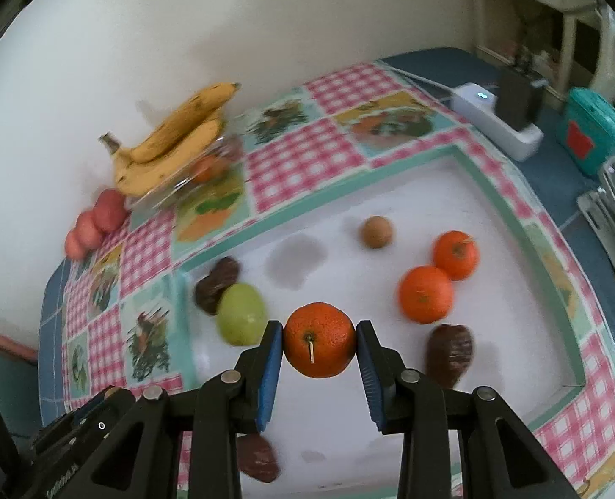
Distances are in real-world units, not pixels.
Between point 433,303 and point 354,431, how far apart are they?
0.351 ft

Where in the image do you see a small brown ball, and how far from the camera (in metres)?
(377, 232), 0.189 metres

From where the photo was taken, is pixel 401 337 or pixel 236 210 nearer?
pixel 401 337

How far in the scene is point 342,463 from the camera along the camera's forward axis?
0.141 metres

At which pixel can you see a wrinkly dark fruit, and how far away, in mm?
(449, 353), 129 mm

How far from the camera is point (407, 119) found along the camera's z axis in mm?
257

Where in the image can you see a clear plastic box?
(190, 182)

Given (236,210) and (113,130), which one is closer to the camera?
(236,210)

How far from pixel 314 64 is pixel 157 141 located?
0.275m

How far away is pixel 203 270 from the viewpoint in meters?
0.246

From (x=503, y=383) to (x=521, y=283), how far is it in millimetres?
79

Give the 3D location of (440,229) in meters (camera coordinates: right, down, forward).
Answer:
(0.108, -0.017, 0.193)

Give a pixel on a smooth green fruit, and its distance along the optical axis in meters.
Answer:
[241, 319], 0.181 meters

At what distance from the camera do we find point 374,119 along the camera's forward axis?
278mm

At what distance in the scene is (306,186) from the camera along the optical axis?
10.02 inches

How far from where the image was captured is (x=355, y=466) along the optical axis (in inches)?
5.41

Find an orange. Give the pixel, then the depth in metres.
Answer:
(320, 345), 0.106 metres

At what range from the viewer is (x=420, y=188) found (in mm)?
214

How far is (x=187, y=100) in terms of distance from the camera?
0.273 m

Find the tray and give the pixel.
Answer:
(448, 189)

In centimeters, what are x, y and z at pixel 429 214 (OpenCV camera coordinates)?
(10.3, -3.1, 20.1)

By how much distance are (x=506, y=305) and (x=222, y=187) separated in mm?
324

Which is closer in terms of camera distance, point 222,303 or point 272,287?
point 222,303
